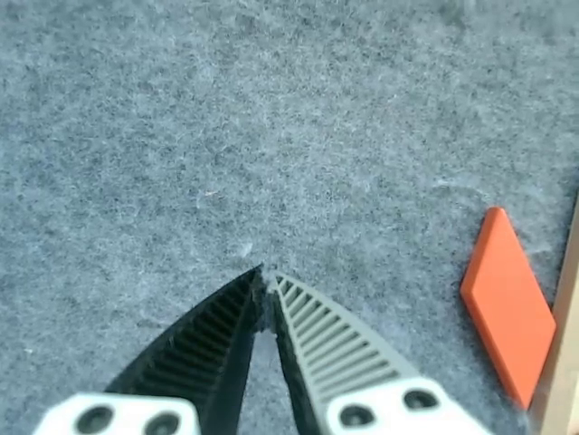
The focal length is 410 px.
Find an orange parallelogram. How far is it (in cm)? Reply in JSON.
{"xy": [507, 307], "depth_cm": 14.9}
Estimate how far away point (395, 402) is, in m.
0.074
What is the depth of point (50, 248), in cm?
15.5
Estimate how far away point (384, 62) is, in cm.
15.8
